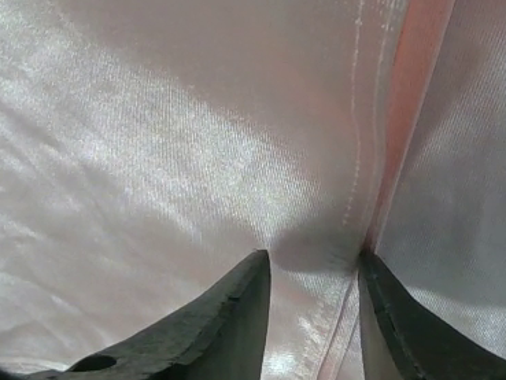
Depth reading at the cloth at 154,76? Use centimeters. Leave out the unit.
13.6

to reach the cloth at 154,76 do the jaws go right? Yes or no?
No

